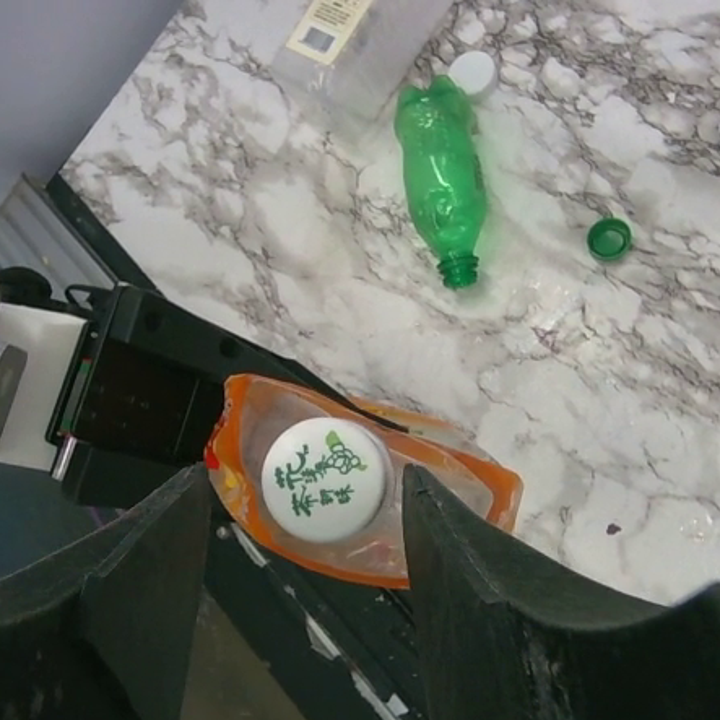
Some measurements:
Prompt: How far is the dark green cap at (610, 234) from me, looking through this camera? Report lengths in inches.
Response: I'd say 18.3 inches.

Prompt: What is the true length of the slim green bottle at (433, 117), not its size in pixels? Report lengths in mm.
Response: 154 millimetres or so.

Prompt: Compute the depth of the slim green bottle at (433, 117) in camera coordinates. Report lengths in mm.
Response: About 480 millimetres.

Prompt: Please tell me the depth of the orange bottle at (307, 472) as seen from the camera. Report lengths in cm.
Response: Its depth is about 14.8 centimetres.

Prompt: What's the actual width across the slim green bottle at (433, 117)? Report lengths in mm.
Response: About 57 millimetres.

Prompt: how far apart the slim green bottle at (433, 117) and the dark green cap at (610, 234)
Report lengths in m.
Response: Estimated: 0.158 metres.

